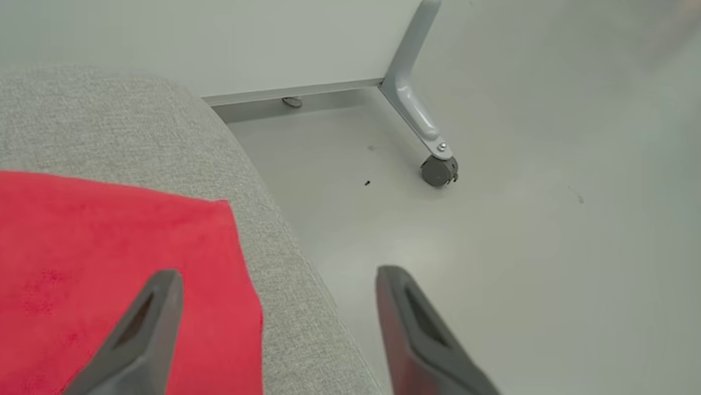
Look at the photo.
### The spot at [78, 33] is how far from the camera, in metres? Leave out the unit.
0.557

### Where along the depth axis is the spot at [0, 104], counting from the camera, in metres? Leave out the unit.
0.231

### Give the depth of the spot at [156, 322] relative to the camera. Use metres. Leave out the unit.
0.086

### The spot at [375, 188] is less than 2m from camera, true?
Yep

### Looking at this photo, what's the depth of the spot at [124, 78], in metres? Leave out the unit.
0.291

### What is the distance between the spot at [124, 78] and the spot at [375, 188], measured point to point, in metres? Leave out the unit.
0.549

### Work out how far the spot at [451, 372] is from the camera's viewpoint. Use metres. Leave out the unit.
0.079

